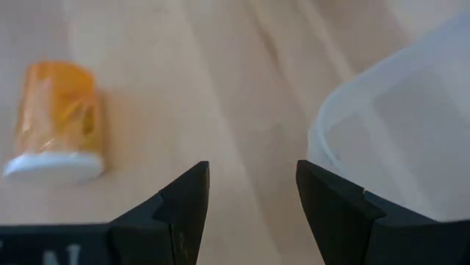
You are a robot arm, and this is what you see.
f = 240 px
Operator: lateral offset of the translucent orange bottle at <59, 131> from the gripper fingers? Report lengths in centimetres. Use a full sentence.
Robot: The TCP must translate sideways to align with the translucent orange bottle at <59, 131>, by 11.1 cm to the left.
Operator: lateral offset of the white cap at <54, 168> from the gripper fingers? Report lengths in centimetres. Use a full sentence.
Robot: The TCP must translate sideways to align with the white cap at <54, 168>, by 11.6 cm to the left.
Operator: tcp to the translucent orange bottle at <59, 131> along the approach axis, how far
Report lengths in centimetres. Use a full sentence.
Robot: In the pointing direction, the distance still to close between the jaws and the translucent orange bottle at <59, 131> is 3.1 cm.
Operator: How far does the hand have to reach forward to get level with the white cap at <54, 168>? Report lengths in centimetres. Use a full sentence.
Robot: The forward distance from the fingertips along the approach axis to the white cap at <54, 168> is 2.6 cm.
